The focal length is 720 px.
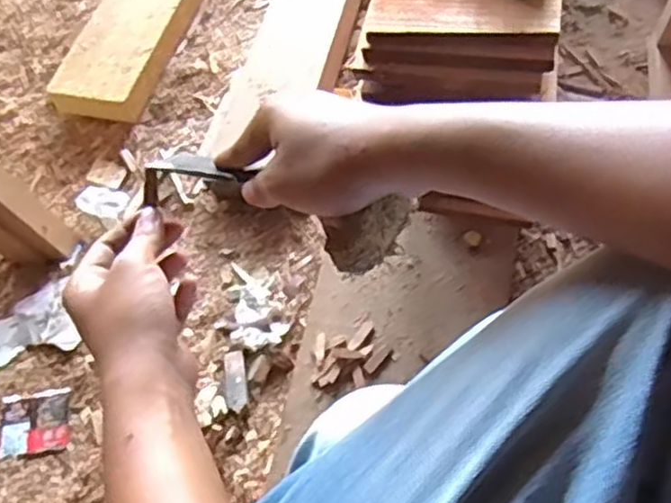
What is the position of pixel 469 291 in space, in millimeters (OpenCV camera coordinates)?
(185, 56, 982)

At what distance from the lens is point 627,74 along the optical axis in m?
1.198

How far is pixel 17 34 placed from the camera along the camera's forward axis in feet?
4.623

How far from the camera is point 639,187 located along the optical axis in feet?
0.867

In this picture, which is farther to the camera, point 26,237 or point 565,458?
point 26,237

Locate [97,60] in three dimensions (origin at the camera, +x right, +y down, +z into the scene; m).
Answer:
(-0.407, -0.330, 1.268)

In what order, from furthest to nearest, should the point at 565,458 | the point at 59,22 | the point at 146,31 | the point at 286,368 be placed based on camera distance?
1. the point at 59,22
2. the point at 146,31
3. the point at 286,368
4. the point at 565,458

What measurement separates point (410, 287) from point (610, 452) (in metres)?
0.748

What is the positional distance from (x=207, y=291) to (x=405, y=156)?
828mm

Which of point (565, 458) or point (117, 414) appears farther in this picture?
point (117, 414)

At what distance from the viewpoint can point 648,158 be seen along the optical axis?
25.9 cm

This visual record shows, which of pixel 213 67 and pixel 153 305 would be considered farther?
pixel 213 67

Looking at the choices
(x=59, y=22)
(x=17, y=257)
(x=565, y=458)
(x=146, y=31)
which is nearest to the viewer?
(x=565, y=458)

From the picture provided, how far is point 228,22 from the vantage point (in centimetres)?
137.6

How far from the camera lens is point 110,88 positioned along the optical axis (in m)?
1.235

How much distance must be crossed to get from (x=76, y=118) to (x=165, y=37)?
21.0cm

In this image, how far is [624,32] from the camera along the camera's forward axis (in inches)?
48.65

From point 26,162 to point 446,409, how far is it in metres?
1.119

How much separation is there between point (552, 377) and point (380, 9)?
0.554 m

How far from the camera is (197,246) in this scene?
45.98 inches

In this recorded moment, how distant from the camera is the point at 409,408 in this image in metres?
0.347

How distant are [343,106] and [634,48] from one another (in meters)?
1.036

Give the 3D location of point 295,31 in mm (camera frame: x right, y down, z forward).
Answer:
(-71, -393, 1272)
